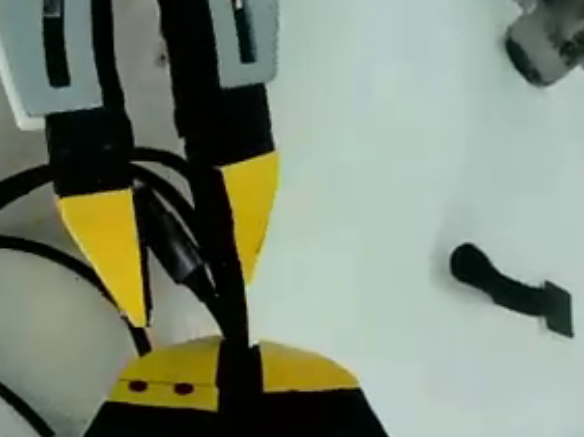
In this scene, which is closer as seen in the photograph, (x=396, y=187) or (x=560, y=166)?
(x=396, y=187)

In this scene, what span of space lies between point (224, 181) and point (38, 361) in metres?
0.090

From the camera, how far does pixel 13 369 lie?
0.398 feet

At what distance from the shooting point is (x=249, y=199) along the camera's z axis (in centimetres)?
13.7

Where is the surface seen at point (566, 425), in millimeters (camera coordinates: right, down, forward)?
(188, 153, 235)

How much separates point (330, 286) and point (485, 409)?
119mm

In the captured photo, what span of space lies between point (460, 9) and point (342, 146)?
0.738ft

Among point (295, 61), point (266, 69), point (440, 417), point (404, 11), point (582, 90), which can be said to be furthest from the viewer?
point (582, 90)

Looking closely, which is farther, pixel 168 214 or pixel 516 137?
pixel 516 137

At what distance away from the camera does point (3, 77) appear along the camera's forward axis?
0.093m

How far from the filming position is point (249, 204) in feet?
0.451

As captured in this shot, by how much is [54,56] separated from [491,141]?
276 millimetres

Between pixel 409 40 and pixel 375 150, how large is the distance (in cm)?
10.6

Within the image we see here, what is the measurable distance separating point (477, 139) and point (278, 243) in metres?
0.170

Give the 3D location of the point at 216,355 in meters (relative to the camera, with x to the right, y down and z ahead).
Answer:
(-0.017, 0.034, 0.102)

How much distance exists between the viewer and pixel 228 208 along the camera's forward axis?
134mm

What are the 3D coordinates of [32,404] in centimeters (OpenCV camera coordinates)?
(-8.4, 6.8, 12.0)

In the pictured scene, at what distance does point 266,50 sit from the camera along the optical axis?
13.0 centimetres

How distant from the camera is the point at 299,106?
21.2 centimetres

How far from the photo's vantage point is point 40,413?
0.121 m

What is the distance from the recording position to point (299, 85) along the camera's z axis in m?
0.217

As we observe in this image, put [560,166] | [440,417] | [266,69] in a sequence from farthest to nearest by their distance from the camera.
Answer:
[560,166] > [440,417] > [266,69]

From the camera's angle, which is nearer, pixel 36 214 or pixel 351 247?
pixel 36 214
